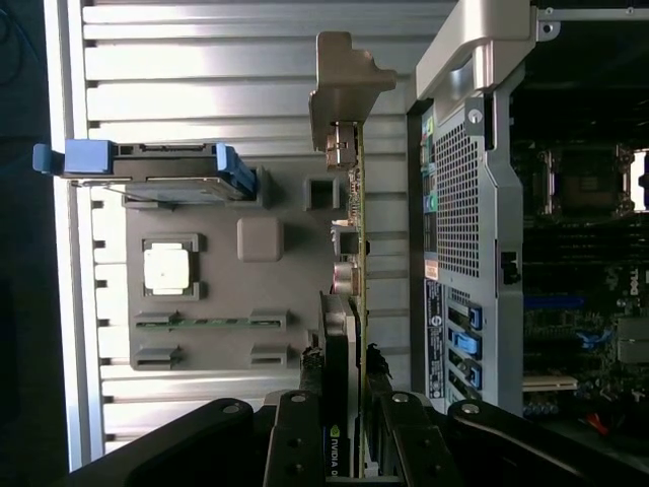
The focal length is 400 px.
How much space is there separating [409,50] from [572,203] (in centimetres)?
22.2

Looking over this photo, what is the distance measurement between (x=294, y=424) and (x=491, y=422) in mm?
47

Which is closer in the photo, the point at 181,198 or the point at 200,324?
the point at 181,198

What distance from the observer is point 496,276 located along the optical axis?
241 millimetres

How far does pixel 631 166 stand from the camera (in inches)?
15.14

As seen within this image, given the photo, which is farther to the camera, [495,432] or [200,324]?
[200,324]

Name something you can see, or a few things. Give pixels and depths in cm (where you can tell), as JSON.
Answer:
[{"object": "pc case", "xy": [461, 183], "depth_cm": 29.4}, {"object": "gpu", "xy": [357, 255]}]

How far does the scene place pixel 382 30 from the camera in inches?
15.68

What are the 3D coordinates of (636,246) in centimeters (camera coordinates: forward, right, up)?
(39.0, 30.9, 0.2)

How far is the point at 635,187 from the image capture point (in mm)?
383

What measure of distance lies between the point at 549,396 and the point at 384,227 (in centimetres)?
23.5

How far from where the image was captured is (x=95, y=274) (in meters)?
0.401

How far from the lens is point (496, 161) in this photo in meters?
0.252

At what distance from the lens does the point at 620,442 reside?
1.124 ft

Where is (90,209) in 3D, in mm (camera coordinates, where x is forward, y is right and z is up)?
(399, -234, 39)

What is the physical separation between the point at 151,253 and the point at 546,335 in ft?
1.295

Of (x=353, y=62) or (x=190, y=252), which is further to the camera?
(x=190, y=252)

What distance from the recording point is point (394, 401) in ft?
0.348
